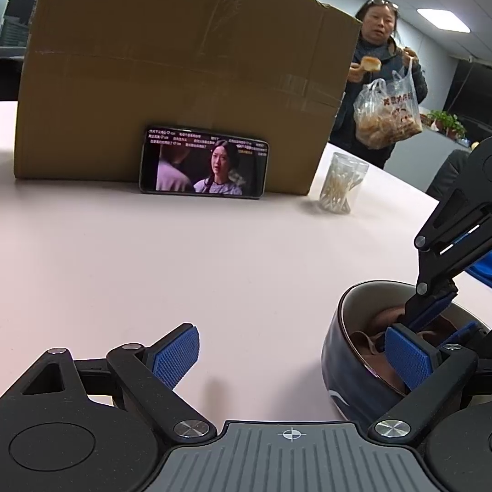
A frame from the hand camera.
How wide does the hand have to open to take the phone located at (184, 161)? Looks like 0.075 m.
The phone located at (184, 161) — depth? I'd say 0.367 m.
